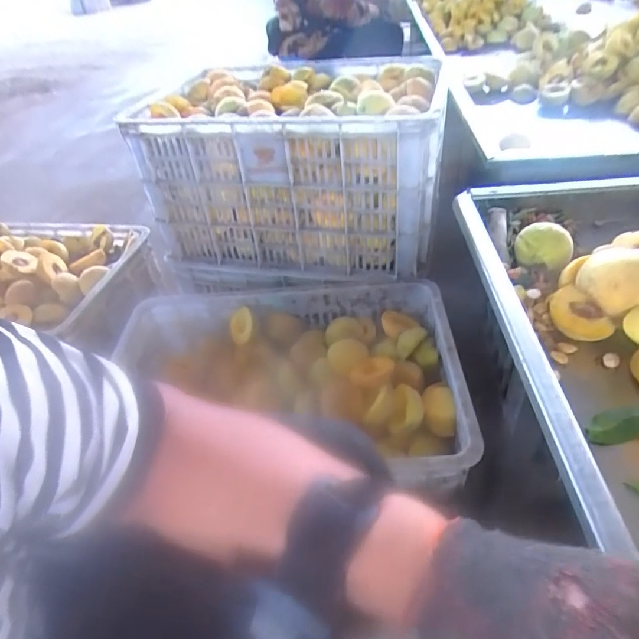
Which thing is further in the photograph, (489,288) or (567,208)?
(567,208)

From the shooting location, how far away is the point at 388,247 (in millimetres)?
862

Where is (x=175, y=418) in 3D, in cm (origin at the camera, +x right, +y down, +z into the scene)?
(-8.4, 5.8, 26.8)

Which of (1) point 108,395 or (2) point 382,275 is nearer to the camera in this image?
(1) point 108,395

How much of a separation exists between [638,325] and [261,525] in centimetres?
39.3

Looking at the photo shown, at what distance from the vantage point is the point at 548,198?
0.632 meters

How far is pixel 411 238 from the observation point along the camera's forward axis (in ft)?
2.528

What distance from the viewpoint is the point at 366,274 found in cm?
83.2

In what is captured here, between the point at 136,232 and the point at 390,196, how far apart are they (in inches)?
24.69

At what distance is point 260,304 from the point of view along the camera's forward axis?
2.803 ft

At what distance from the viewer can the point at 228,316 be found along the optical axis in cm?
84.4

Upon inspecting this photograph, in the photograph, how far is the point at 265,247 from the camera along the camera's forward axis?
892 mm

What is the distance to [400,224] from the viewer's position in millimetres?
761

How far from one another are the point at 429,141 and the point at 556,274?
263mm

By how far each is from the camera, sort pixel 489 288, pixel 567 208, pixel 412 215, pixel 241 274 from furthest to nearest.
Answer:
pixel 241 274 → pixel 412 215 → pixel 567 208 → pixel 489 288

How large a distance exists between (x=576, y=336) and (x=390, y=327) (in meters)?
0.375

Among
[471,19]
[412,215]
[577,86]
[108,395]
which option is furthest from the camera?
[471,19]

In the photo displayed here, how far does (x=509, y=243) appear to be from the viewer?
22.43 inches

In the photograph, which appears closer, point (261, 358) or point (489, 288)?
point (489, 288)

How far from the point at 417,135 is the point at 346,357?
350 millimetres

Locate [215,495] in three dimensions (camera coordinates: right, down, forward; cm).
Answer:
(-5.6, 9.5, 24.7)

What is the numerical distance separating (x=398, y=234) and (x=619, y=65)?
715 mm

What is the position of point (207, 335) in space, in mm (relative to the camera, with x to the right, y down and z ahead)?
(-209, 30, 857)
